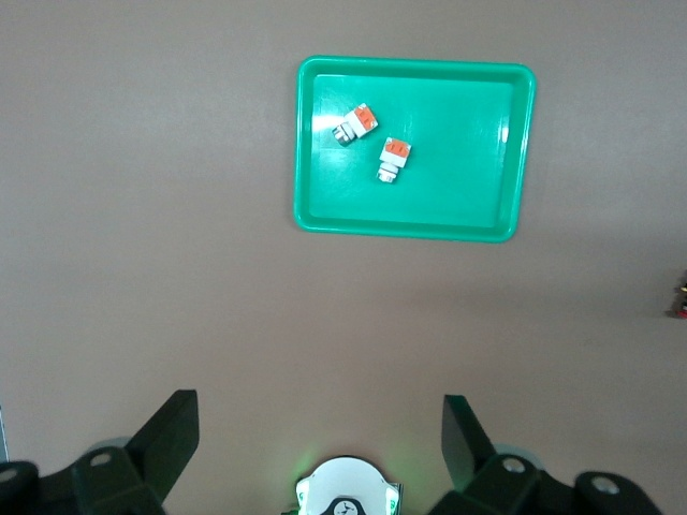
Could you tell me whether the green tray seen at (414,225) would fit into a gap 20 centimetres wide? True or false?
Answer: false
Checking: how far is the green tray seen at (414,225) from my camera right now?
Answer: Approximately 65.2 centimetres.
